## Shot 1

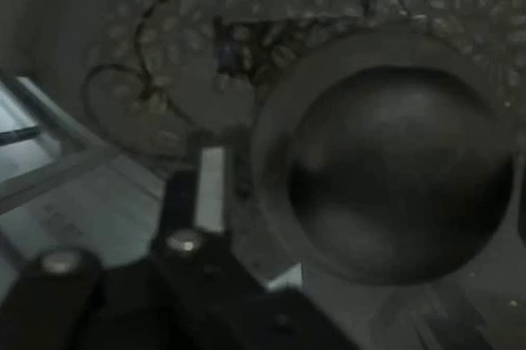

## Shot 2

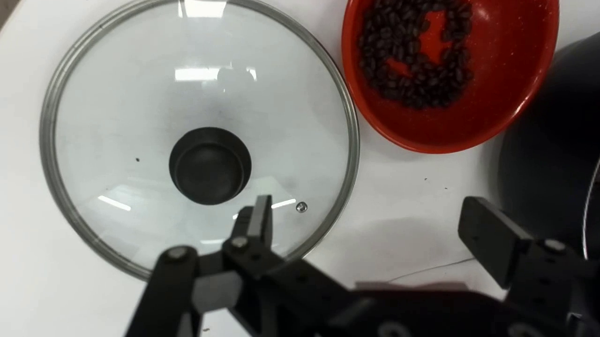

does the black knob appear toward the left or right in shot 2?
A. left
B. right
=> A.
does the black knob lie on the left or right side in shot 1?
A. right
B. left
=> A.
